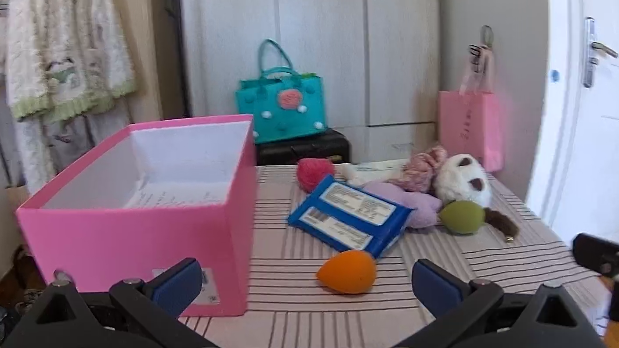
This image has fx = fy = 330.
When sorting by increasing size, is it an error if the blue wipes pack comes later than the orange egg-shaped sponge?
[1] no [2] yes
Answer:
[1]
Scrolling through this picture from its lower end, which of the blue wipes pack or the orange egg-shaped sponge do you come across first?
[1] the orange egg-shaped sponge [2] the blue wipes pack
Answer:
[1]
